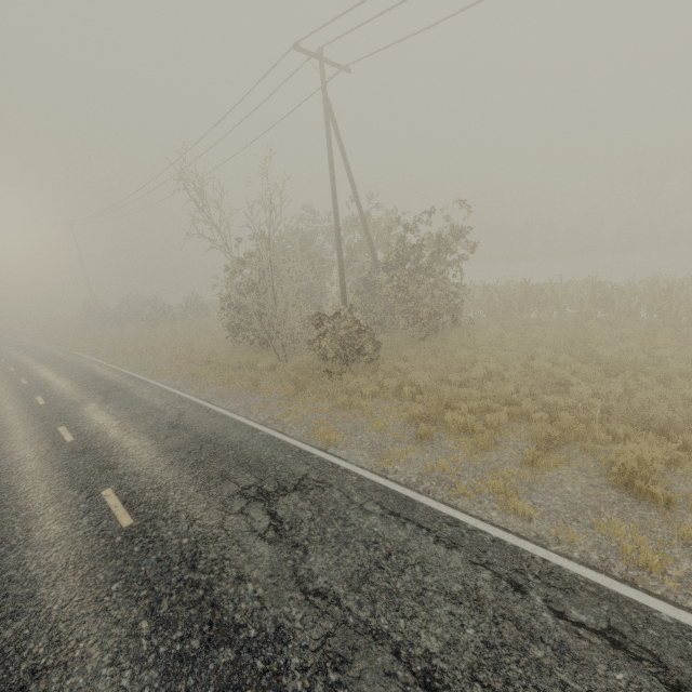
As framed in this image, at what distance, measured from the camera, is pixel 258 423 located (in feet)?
33.1

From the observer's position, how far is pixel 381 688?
11.5 feet

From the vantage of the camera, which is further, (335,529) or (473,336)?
(473,336)

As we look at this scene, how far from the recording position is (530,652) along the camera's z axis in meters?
3.64

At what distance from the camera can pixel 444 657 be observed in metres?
3.69

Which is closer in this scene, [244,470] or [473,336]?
[244,470]

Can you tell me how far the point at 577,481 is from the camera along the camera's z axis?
6199 mm

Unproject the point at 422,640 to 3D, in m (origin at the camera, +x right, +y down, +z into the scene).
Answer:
(0.85, 3.30, 3.88)

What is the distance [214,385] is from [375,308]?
8.26 m

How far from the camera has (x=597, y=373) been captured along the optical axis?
32.0 ft

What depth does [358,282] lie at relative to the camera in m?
16.5

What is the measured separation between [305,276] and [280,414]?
1194cm

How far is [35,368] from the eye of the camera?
21891 millimetres

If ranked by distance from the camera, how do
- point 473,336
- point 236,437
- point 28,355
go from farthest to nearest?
point 28,355
point 473,336
point 236,437

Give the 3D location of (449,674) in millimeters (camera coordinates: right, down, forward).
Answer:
(1057, 3360, 3543)

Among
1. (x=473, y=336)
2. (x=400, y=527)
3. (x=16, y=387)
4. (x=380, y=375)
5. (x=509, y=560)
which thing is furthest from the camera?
(x=16, y=387)

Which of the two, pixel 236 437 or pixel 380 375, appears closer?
pixel 236 437

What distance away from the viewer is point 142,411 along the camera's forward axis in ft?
39.4

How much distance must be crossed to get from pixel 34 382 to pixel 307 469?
1909 cm

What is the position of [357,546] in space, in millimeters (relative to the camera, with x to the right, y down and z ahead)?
(173, 3048, 5258)

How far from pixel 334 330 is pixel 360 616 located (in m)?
9.79
